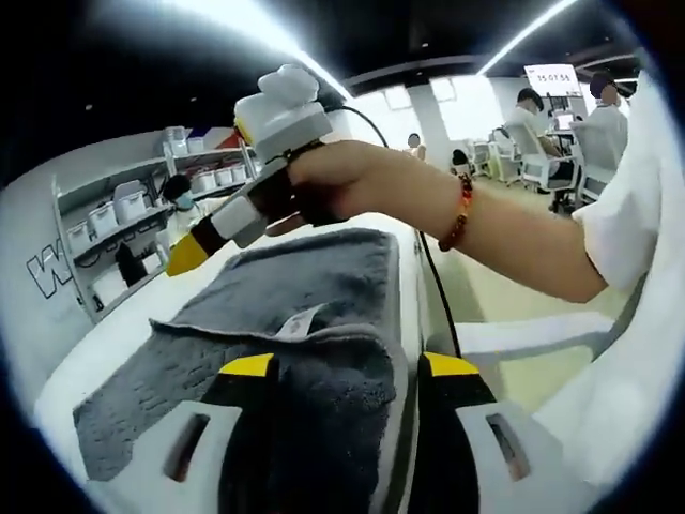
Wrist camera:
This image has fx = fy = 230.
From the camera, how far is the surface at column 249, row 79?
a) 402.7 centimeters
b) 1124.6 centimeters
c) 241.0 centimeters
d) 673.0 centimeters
c)
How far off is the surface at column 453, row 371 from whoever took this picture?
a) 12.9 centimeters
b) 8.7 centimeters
b)
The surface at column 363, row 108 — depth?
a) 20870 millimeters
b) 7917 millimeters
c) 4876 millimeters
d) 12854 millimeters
c)
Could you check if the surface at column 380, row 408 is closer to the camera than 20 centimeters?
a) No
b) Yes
b)
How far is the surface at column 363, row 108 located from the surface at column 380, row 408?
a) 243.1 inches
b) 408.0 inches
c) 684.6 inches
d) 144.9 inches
a)
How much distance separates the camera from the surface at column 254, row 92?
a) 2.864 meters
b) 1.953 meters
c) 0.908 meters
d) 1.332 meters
a)
